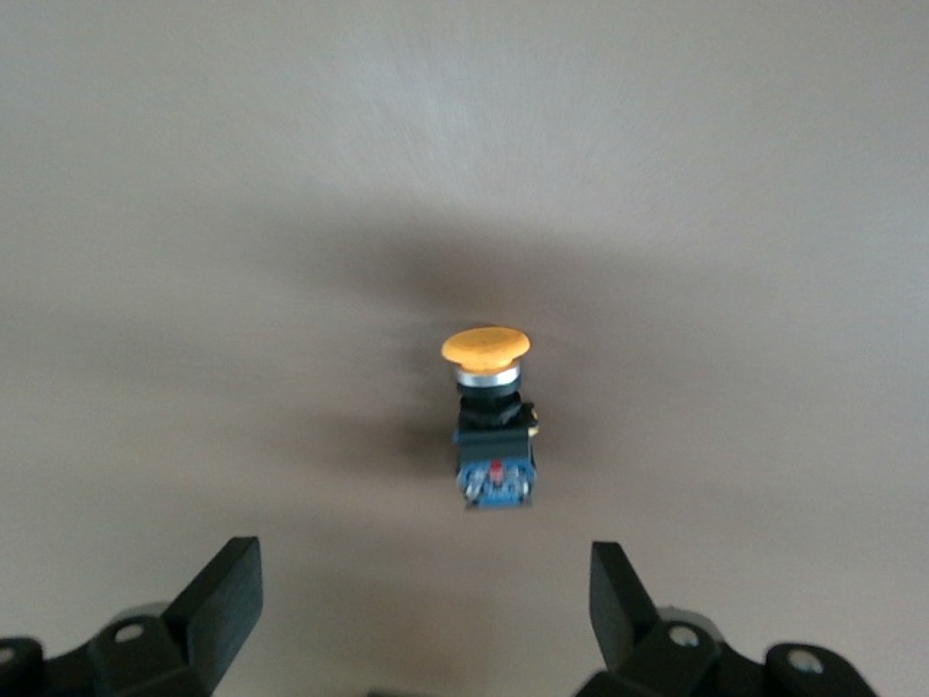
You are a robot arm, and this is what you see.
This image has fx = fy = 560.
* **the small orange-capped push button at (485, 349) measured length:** 3.7 centimeters.
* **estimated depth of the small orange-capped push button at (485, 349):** 23.7 centimeters.
